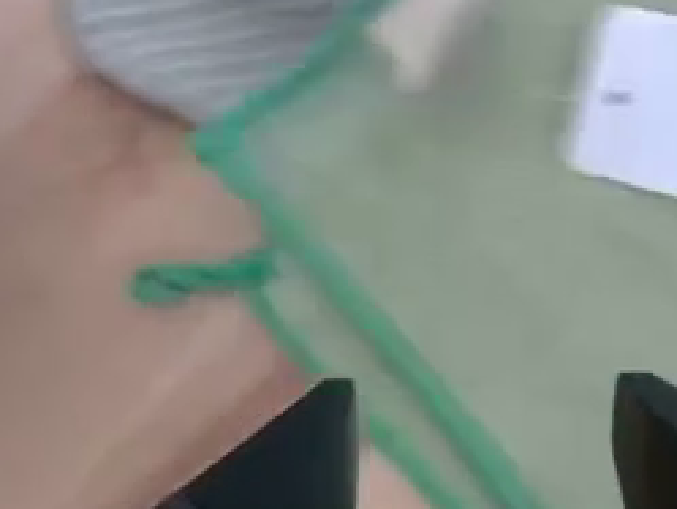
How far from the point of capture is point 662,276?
0.619 feet

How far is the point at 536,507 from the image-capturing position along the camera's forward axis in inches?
7.24

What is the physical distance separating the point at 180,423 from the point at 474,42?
0.11 m

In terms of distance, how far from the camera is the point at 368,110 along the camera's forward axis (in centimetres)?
20.7

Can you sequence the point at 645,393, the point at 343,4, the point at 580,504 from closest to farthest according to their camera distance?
the point at 645,393 → the point at 580,504 → the point at 343,4

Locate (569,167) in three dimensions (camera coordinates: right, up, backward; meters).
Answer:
(0.052, 0.020, -0.196)

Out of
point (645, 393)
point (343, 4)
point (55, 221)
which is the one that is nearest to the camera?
point (645, 393)

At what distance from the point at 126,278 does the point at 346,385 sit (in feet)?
0.43

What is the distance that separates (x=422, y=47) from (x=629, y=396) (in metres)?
0.12

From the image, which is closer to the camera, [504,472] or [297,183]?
[504,472]

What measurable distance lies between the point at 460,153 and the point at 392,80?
0.02 metres

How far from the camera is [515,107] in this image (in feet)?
0.65

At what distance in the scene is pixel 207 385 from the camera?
0.21m

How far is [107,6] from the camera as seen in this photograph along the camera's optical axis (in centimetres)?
23.0

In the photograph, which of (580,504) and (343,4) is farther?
(343,4)

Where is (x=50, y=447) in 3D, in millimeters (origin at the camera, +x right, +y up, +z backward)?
(-70, -47, -219)

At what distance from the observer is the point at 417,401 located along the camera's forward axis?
19.7cm

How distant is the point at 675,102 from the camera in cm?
18.7

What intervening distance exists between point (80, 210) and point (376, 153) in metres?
0.08

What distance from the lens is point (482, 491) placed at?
0.618 ft

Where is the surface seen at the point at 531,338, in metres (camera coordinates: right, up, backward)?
(0.043, -0.019, -0.193)

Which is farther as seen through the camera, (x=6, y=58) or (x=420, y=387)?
(x=6, y=58)
